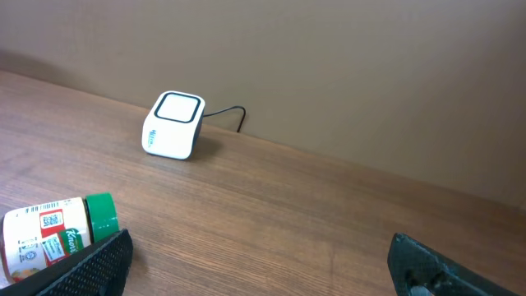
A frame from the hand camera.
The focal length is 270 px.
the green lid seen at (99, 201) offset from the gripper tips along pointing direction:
14 centimetres
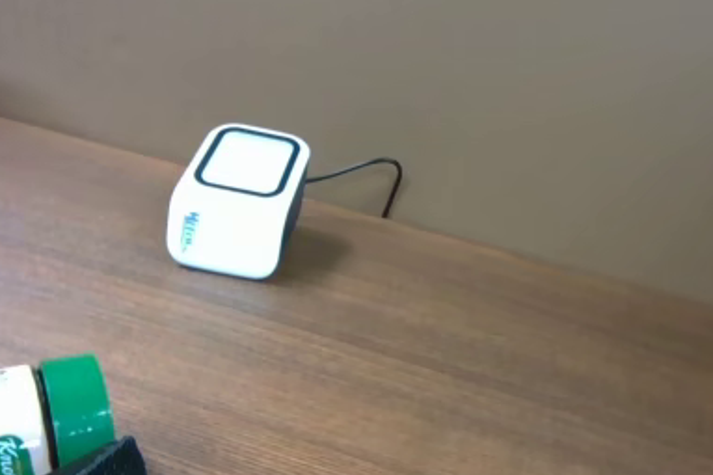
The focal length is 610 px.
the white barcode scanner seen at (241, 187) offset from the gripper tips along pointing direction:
38 centimetres
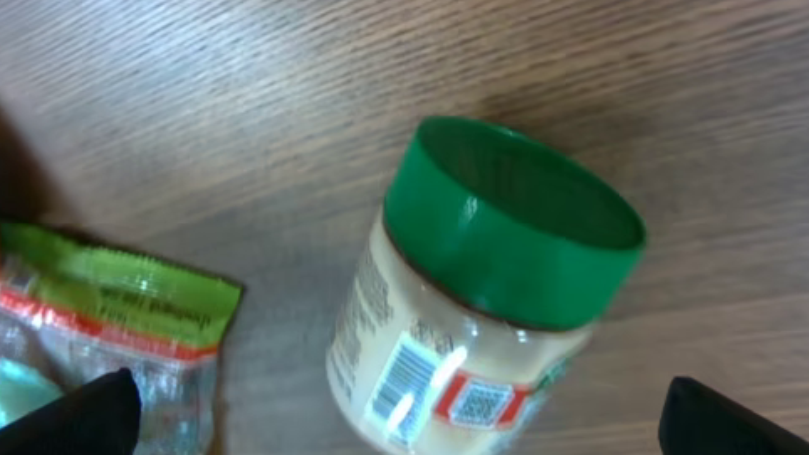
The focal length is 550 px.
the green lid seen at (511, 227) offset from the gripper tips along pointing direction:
3 centimetres
